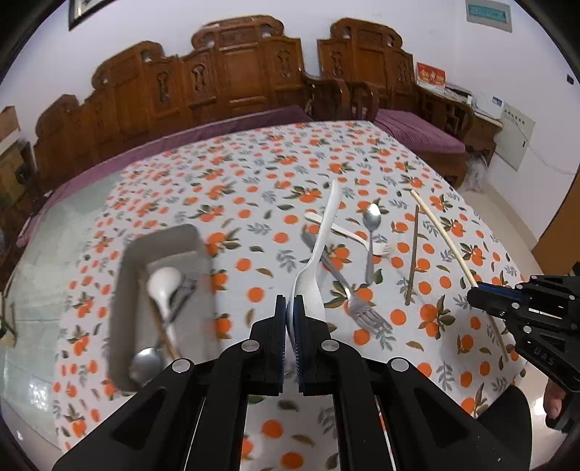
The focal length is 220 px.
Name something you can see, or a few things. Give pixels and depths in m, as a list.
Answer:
- metal spoon [145, 362]: 0.187 m
- grey tray [125, 290]: 0.230 m
- white fork [344, 232]: 0.320 m
- metal fork [348, 290]: 0.257 m
- brown chopstick [414, 255]: 0.289 m
- white plastic spoon [319, 250]: 0.170 m

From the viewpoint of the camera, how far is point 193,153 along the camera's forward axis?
21.41 inches

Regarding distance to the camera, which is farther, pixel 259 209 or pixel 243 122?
pixel 243 122

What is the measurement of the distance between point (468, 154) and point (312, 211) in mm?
1184

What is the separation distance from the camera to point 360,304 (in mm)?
248

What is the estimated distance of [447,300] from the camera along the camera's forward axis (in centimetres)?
23.8

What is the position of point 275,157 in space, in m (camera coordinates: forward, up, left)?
(0.487, 0.207, 0.032)

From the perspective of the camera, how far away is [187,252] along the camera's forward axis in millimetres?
304

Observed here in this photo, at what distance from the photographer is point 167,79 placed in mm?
852

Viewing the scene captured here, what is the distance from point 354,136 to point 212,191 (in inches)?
16.69

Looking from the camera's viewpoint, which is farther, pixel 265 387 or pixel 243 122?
pixel 243 122

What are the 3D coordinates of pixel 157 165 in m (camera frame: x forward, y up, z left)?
(0.526, 0.231, 0.378)

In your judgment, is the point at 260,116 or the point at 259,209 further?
the point at 260,116

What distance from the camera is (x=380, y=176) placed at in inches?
16.61

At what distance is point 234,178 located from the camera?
0.434 metres

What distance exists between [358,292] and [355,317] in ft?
0.108

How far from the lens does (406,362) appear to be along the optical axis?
0.064 m

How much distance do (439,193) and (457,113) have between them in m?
1.024
